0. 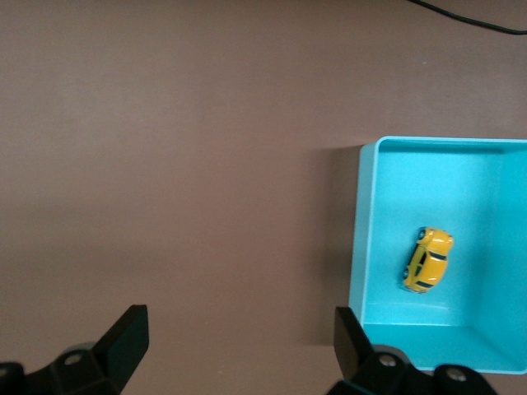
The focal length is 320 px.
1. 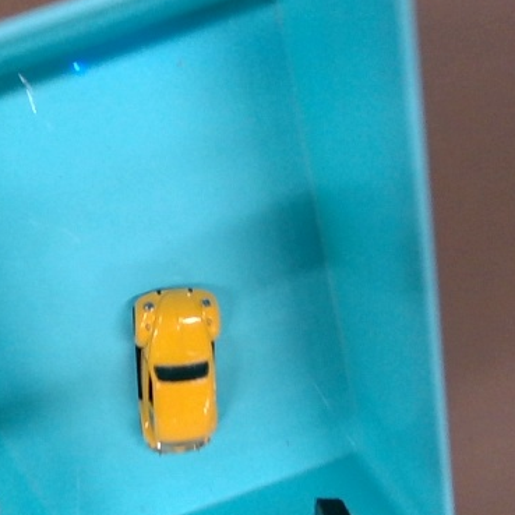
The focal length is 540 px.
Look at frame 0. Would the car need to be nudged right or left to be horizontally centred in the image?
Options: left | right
left

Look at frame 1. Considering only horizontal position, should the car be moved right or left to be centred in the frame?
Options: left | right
right

